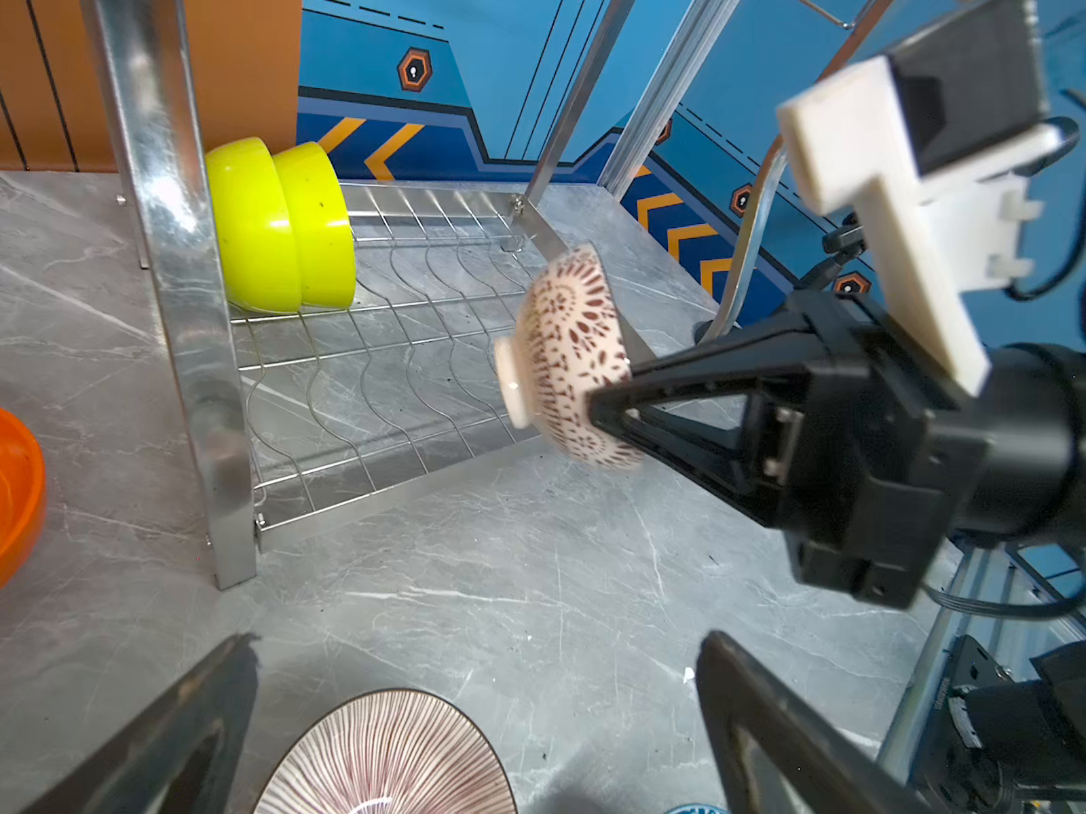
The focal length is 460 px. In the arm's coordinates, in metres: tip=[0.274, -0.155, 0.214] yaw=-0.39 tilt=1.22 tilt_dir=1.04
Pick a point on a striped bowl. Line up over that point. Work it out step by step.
Striped bowl: at (384, 761)
Going straight down, the gripper lands at: (356, 753)
Error right in the picture ≈ 0.015 m
Error up in the picture ≈ -0.002 m
Picture right, in the arm's axes = (cos(yaw), sin(yaw)) = (cos(-0.39), sin(-0.39)) = (0.925, -0.380)
Picture up, in the arm's axes = (-sin(yaw), cos(yaw)) = (0.380, 0.925)
Move = error right × picture right + error up × picture up = 0.015 × (0.925, -0.380) + (-0.002) × (0.380, 0.925) = (0.013, -0.008) m
Goal = tip + move = (0.274, -0.155) + (0.013, -0.008) = (0.287, -0.163) m
Length of the move = √(0.013² + (-0.008)²) = 0.015 m
Lined up to begin with (within 0.02 m)? 0.015 < 0.02, so yes
